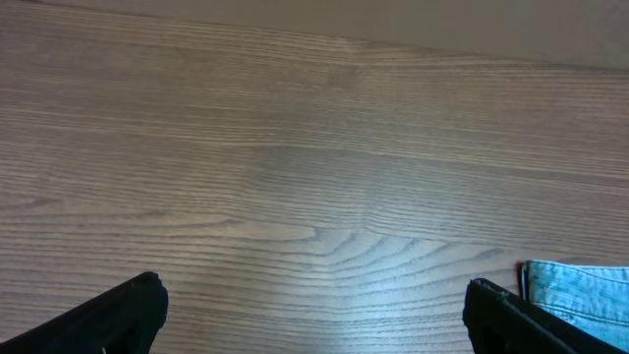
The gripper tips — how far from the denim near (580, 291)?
My estimate: 328 mm.
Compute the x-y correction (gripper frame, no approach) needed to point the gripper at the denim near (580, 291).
Go 248 mm to the right and 154 mm down.
